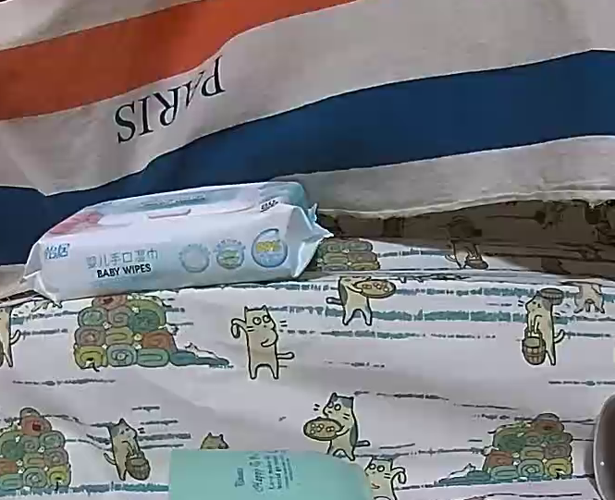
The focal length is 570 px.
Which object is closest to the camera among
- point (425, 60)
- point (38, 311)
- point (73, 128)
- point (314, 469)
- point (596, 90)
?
point (314, 469)

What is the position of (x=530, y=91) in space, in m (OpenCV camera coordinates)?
(0.159, -0.128, 0.397)

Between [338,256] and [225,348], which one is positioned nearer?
[225,348]

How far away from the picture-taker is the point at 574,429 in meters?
0.377

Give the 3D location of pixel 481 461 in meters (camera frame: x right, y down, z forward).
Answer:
(0.129, 0.156, 0.389)

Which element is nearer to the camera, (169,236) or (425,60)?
(169,236)

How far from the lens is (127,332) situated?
0.379 meters

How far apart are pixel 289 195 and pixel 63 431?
241 millimetres

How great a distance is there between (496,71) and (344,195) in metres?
0.157

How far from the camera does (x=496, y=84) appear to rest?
407mm

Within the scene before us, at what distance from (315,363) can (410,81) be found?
8.79 inches

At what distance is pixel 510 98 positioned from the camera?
1.332 feet

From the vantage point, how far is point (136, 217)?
0.396 metres

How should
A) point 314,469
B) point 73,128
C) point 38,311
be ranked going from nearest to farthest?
point 314,469
point 38,311
point 73,128

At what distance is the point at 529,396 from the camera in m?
0.373

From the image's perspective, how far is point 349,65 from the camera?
429 mm

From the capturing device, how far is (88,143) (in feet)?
1.518

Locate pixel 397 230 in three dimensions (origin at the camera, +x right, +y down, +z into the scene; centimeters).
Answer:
(8.3, -1.9, 53.2)

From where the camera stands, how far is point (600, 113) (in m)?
0.353

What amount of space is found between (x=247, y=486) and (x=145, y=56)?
37.3 cm

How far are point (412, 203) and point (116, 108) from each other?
26.1cm

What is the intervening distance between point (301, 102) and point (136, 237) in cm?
16.6
